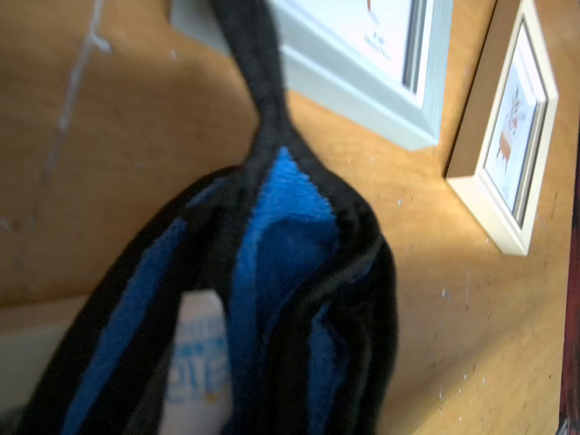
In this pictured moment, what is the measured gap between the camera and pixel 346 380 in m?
0.069

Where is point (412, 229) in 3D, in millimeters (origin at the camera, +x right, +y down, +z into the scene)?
(88, 8, 168)

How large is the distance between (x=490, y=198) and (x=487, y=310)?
0.125 meters

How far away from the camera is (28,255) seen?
7.5cm

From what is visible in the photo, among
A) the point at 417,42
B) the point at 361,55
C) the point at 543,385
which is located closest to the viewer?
the point at 361,55

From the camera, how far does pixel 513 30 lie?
20.0 centimetres

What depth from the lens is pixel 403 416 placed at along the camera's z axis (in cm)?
17.3

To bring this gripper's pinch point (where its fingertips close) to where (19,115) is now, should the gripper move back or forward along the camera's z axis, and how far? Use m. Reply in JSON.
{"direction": "back", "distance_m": 0.022}

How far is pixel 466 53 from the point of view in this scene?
19.6 centimetres

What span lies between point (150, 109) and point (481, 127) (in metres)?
0.225

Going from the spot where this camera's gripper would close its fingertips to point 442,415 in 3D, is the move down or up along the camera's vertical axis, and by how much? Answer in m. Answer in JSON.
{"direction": "down", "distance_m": 0.111}

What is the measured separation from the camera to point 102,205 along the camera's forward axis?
0.083m

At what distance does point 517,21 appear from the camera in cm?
20.3

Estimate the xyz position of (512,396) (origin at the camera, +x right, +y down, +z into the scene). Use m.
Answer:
(0.291, 0.219, 0.298)

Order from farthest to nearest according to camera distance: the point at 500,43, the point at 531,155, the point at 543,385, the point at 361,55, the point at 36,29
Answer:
1. the point at 543,385
2. the point at 531,155
3. the point at 500,43
4. the point at 361,55
5. the point at 36,29

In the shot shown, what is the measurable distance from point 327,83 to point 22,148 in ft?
0.349

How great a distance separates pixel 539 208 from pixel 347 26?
1.274 feet

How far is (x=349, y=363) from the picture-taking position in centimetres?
7.1

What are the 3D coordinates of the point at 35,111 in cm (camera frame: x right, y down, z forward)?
(-7.3, -2.9, 7.5)

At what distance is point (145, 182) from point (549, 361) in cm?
62.9

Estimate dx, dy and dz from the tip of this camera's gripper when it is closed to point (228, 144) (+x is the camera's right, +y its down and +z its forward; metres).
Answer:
(-0.031, -0.079, 0.007)

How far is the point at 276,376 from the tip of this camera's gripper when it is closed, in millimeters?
33

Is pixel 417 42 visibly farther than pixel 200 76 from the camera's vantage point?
Yes

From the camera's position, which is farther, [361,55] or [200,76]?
[361,55]

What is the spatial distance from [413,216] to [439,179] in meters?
0.044

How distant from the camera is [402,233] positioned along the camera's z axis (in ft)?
0.534

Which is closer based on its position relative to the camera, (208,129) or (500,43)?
(208,129)
